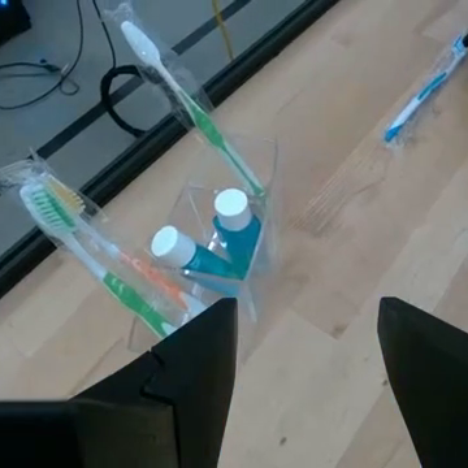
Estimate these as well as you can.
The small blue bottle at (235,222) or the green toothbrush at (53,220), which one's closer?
the green toothbrush
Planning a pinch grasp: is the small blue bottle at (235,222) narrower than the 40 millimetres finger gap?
yes
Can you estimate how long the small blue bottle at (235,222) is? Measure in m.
about 0.052 metres
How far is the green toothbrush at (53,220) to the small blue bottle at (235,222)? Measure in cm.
about 11.8 centimetres
